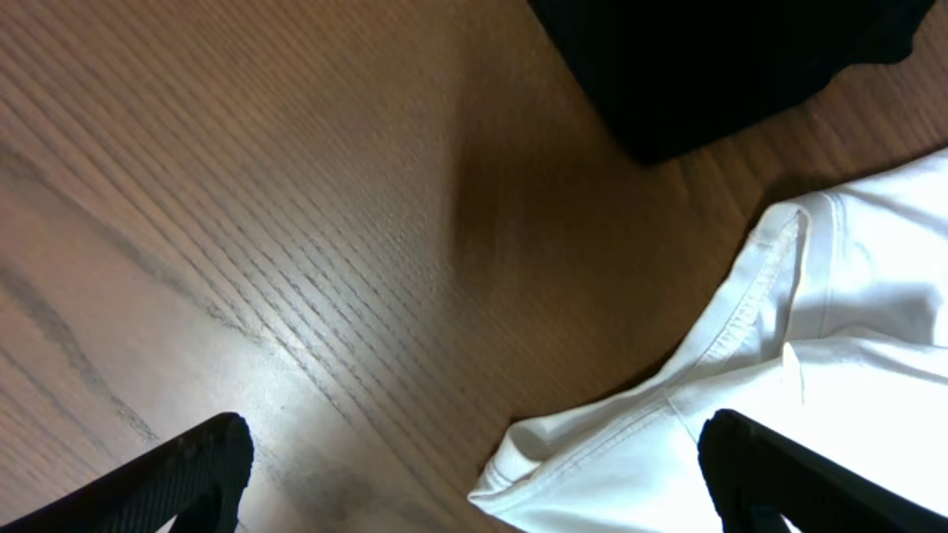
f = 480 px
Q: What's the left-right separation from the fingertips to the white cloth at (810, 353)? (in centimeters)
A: right: 15.2
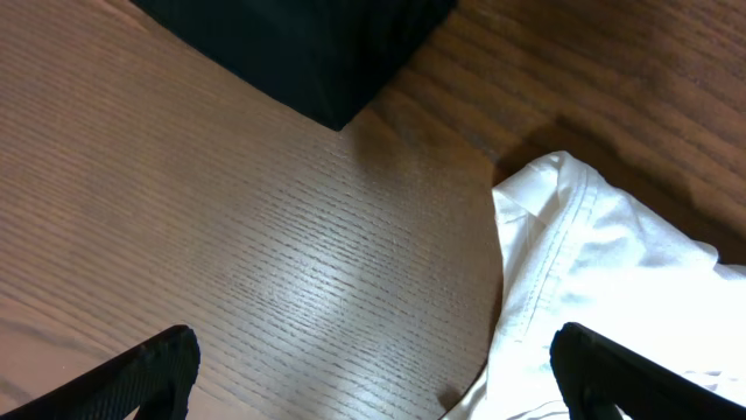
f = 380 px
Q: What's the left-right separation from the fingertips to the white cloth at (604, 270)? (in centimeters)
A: right: 10.2
